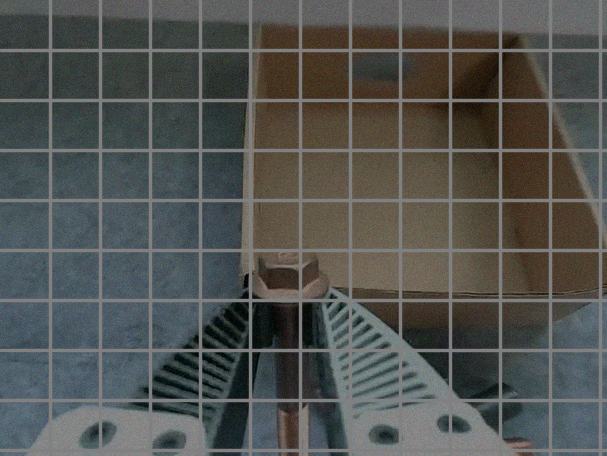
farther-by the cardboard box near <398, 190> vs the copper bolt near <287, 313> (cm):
20
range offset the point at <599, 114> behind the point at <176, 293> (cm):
9
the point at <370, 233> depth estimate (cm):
30
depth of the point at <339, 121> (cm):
36
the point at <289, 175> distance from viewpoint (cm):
33
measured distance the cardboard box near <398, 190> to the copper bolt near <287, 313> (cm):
22
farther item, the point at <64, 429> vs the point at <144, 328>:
point at <144, 328>
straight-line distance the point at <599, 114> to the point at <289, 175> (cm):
27
